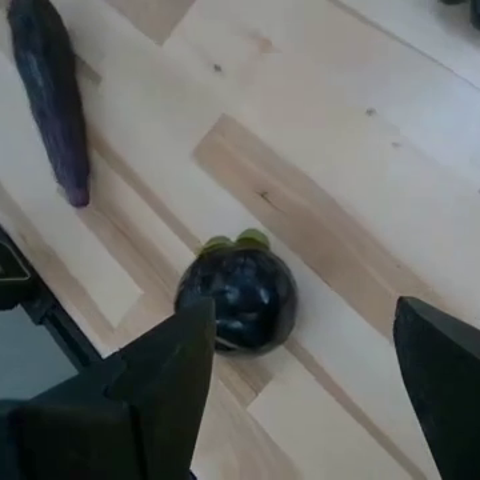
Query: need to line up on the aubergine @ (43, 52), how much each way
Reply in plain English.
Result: Shift it 16.9 centimetres to the left and 7.3 centimetres up.
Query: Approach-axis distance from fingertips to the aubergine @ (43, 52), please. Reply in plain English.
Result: It's 23.3 centimetres.
